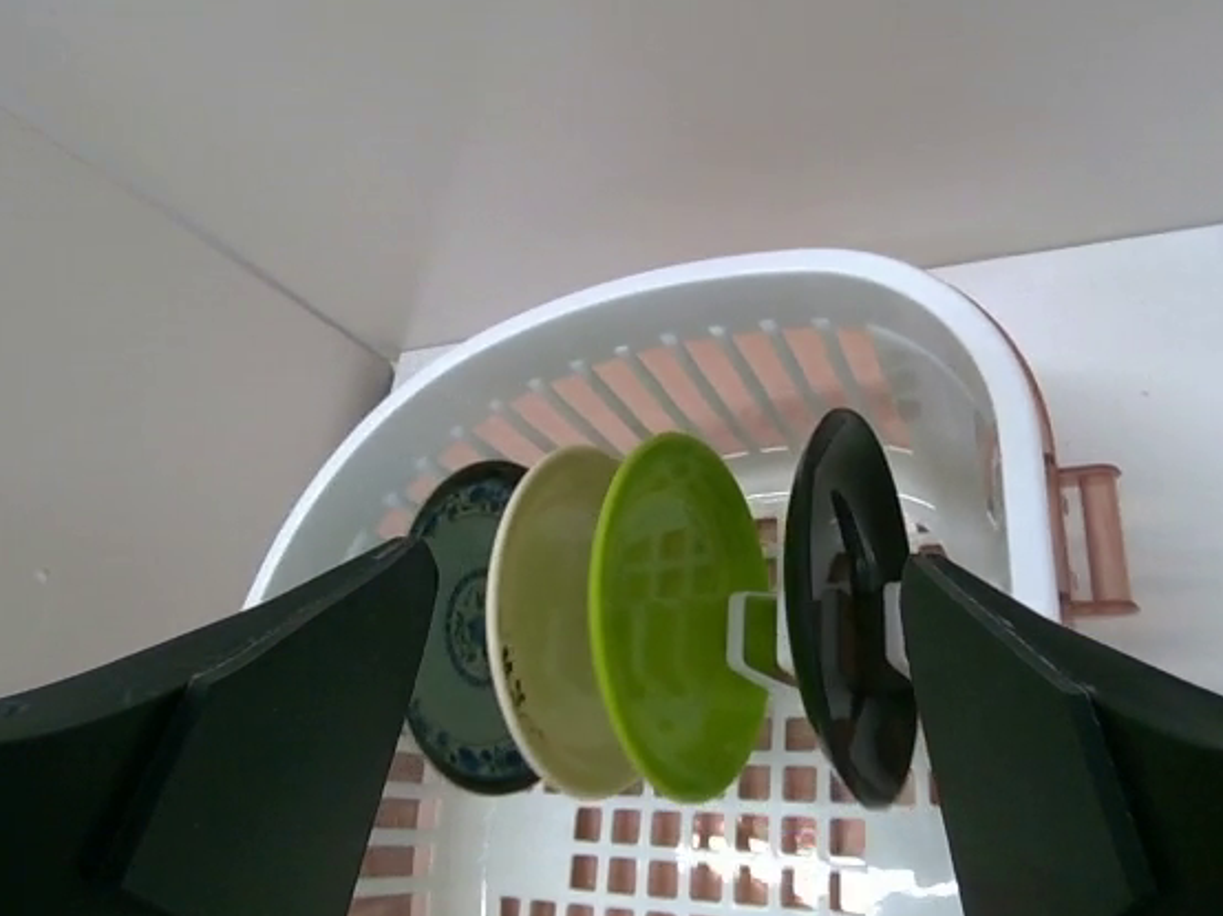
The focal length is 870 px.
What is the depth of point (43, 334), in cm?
44.1
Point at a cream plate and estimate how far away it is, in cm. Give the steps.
Pixel: (537, 581)
Opposite edges: (546, 457), (567, 792)
Span in the image = √((567 - 546)² + (792 - 457)²) = 336 px
Physical span ≈ 13.3 cm
Depth = focal length × physical span / span in the image = 870 × 13.3 / 336 = 34.4 cm
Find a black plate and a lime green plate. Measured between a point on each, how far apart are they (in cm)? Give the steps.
Black plate: pixel (846, 541), depth ≈ 30.3 cm
Lime green plate: pixel (676, 537), depth ≈ 36.3 cm
Difference in the image plane ≈ 6.1 cm
Depth difference = 36.3 - 30.3 = 6.0 cm
Straight-line distance = √(difference in the image plane² + depth difference²) = √(6.1² + 6.0²) = 8.6 cm
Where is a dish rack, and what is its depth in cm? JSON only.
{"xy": [773, 883], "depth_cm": 38.1}
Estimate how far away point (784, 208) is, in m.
0.452
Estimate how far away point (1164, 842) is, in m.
0.064
